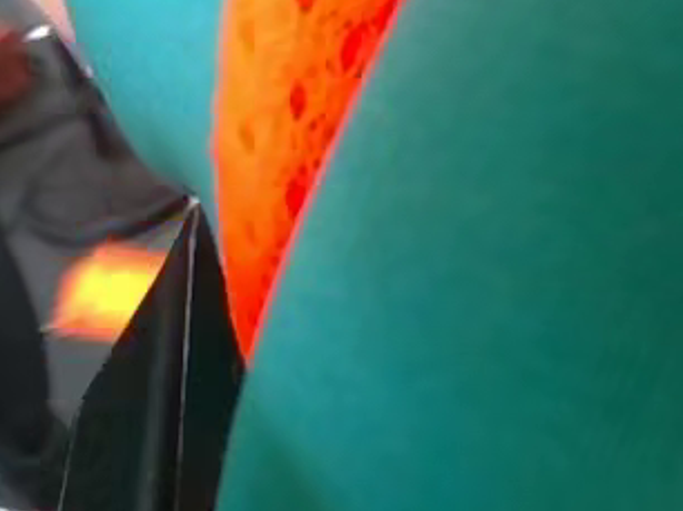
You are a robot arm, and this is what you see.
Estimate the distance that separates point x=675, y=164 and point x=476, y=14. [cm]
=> 1.6 cm
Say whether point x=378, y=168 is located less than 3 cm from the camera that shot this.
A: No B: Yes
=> A: No
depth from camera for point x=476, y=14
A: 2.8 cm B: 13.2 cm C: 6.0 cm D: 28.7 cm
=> C: 6.0 cm
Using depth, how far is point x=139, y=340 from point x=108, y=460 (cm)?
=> 1.0 cm
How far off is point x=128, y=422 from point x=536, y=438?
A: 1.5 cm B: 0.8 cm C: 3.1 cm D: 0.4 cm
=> C: 3.1 cm
